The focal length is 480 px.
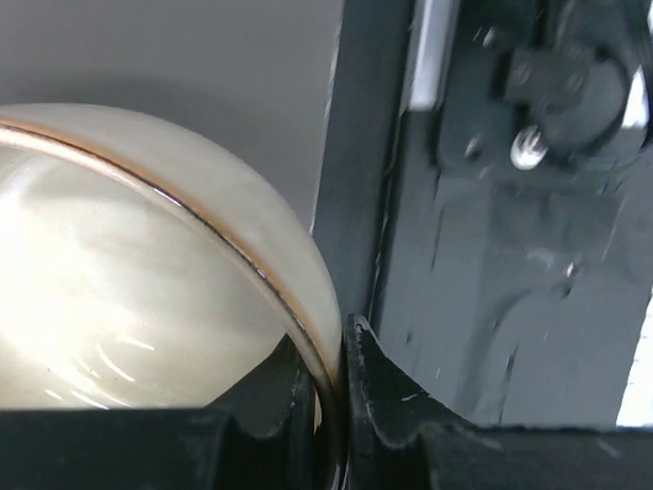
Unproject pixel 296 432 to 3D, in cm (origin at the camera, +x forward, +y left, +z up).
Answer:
(8.3, 0.5, -3.3)

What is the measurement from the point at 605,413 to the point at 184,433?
0.236 meters

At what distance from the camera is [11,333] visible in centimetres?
16.1

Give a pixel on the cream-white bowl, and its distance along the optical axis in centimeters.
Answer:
[112,277], 16.0 centimeters

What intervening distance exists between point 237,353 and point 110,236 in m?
0.056

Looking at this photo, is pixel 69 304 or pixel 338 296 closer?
pixel 69 304

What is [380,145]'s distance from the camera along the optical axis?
19.4 cm

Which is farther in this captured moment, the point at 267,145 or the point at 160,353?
the point at 267,145

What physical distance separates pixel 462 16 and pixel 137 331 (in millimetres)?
162

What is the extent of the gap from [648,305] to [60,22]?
0.263 metres

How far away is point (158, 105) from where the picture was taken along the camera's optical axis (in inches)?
7.27

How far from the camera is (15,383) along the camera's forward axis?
0.160m

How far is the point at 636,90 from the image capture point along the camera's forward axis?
0.185 m

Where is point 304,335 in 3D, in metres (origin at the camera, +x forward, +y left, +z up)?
(0.100, 0.005, -0.019)

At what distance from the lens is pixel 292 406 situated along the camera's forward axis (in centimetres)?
8.0

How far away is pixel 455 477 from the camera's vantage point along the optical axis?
31 mm

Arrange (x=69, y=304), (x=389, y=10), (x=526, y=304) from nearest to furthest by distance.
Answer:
1. (x=69, y=304)
2. (x=389, y=10)
3. (x=526, y=304)

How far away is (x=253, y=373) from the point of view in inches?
3.86
